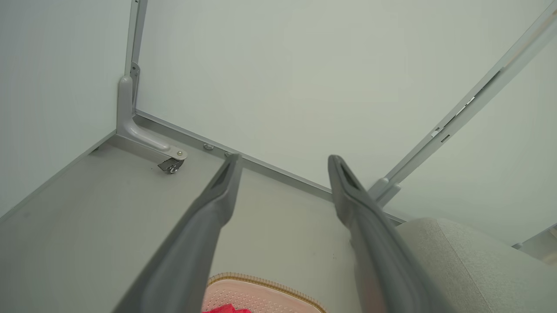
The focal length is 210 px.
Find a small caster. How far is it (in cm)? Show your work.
Location: (171, 164)
Edge pixels: (163, 170), (182, 159)
Apparent size = √((182 − 163)² + (170 − 159)²) = 22 px
True size ≈ 6.1 cm
Depth = focal length × true size ÷ apparent size = 210 × 6.1 ÷ 22 = 58.2 cm
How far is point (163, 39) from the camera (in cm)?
54.9
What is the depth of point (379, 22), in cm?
51.9
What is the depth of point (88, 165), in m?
0.547
